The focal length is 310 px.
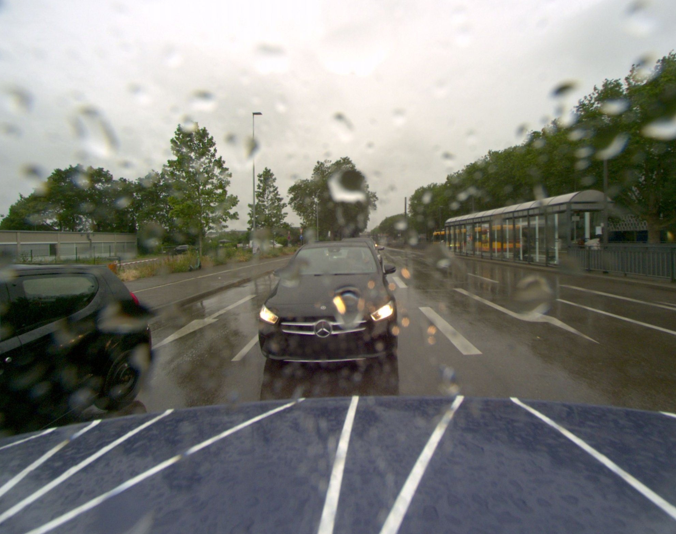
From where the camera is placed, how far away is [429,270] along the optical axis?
15.1 m

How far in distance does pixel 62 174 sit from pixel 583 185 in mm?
82522

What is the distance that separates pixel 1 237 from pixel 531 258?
51434 mm

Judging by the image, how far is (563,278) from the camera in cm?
1088

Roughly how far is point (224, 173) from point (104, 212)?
190 ft

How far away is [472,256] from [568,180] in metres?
30.1

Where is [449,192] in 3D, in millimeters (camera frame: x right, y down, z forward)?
(25305, -16705, 67060)

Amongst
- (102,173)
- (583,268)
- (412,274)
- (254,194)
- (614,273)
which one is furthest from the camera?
(102,173)

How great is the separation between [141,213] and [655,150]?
225 ft

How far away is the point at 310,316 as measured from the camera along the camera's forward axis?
354 centimetres

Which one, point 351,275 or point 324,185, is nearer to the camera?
point 351,275

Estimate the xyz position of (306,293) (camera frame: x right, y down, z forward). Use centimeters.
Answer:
(-42, 35, 436)

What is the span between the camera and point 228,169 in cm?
1912

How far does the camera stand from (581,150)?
30.9 meters

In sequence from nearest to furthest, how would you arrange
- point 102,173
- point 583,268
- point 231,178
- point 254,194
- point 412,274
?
point 583,268
point 412,274
point 231,178
point 254,194
point 102,173

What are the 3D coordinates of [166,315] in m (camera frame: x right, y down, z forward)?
(-4.10, 1.14, 7.87)

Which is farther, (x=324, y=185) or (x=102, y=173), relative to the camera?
(x=102, y=173)

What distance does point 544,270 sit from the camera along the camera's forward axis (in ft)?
41.9

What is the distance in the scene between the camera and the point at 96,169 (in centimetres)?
6030

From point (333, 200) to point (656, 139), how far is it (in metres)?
50.5

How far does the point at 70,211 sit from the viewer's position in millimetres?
56237

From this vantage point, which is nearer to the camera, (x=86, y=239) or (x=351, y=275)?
(x=351, y=275)

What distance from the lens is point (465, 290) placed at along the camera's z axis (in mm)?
9318
